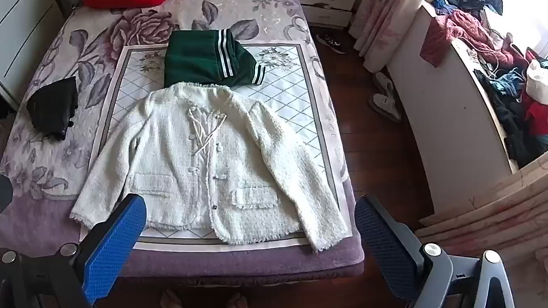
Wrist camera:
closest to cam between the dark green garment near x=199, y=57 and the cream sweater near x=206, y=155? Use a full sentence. For the dark green garment near x=199, y=57 versus the cream sweater near x=206, y=155, closer to the camera is the cream sweater.
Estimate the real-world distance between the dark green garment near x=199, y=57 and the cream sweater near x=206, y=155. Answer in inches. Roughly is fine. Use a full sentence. The segment joining the dark green garment near x=199, y=57 and the cream sweater near x=206, y=155 has a length of 16 inches.
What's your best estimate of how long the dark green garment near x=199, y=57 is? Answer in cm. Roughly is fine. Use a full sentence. At its longest, the dark green garment near x=199, y=57 measures roughly 36 centimeters.
